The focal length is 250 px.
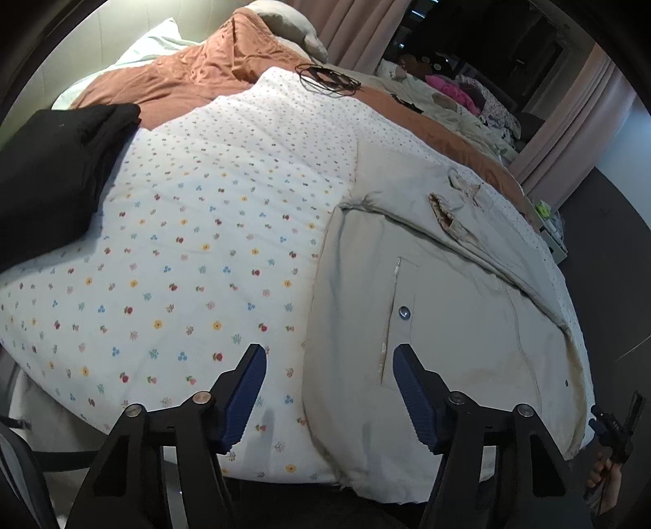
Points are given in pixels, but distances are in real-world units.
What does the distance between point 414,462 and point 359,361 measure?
100 mm

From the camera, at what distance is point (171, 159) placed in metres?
0.260

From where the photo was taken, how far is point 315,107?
1.845ft

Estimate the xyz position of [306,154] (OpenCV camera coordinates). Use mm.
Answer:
(-35, -223, 394)

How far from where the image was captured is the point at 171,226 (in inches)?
8.11

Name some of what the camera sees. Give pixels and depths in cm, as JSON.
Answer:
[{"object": "floral quilt", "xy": [195, 252], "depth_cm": 20.2}]

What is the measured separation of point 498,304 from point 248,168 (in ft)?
1.406

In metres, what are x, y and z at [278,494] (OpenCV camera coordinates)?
(-0.033, 0.144, 0.122)

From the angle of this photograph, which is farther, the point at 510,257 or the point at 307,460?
the point at 510,257

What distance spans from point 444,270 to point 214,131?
1.418ft

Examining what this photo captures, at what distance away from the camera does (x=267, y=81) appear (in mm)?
546

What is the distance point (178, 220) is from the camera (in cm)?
21.3

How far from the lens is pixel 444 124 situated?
2.825 ft

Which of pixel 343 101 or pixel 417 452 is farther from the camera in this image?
pixel 343 101

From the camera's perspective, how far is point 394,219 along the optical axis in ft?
1.113

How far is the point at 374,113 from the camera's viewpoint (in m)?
0.641

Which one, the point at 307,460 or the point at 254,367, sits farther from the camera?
the point at 307,460

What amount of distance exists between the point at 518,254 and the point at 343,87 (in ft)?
2.389
